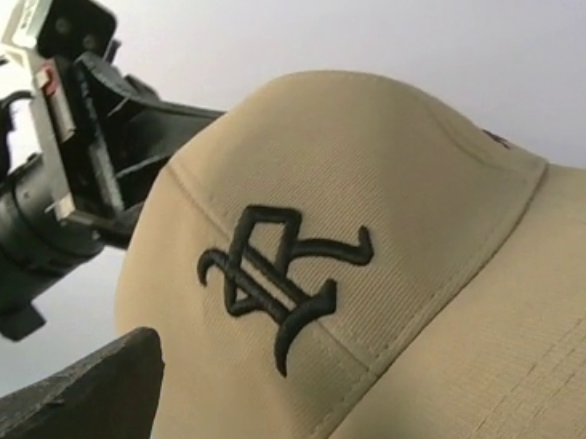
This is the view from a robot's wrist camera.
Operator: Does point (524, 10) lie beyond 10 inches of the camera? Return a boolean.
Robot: true
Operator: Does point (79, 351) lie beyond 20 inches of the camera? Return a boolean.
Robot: true
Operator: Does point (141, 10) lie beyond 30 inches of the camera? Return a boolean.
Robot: false
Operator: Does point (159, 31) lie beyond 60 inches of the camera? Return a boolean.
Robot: false
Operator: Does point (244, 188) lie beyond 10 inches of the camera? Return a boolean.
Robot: false
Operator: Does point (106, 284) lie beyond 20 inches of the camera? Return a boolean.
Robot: true
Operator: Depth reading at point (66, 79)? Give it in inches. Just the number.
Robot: 12.4
